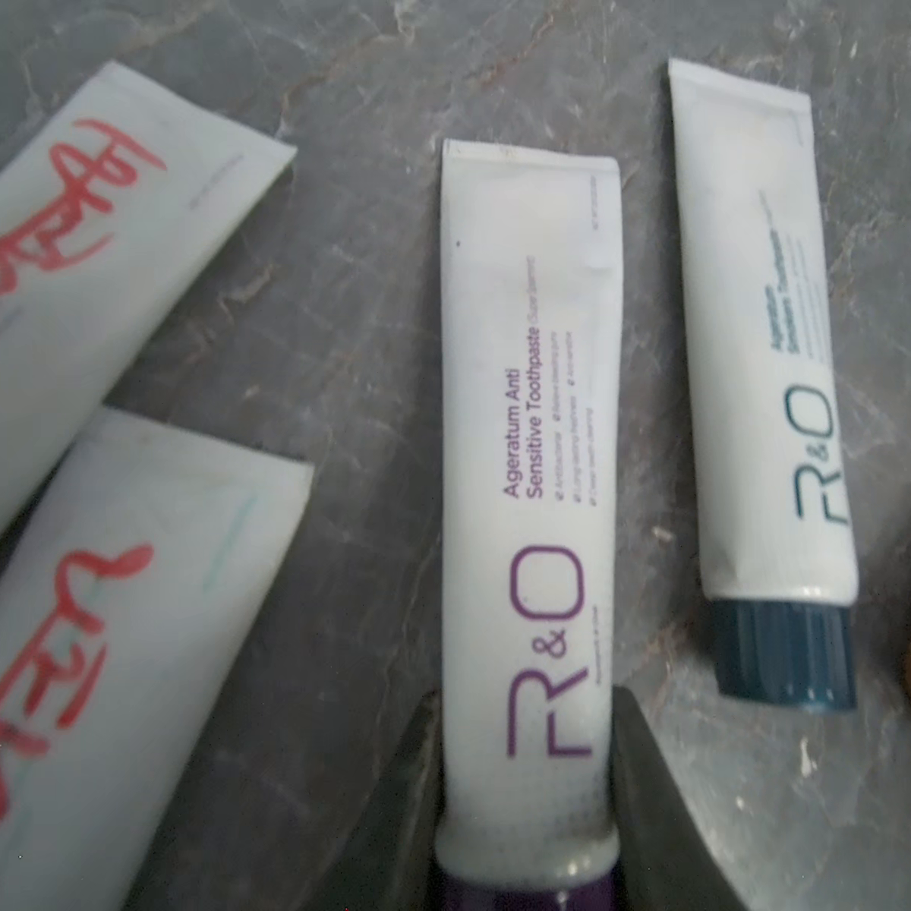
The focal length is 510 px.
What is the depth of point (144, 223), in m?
0.104
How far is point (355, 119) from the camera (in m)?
0.128
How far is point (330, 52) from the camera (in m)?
0.131
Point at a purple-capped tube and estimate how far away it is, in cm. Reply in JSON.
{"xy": [528, 442], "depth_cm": 10.9}
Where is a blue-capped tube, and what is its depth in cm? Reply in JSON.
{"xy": [767, 354], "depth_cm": 11.7}
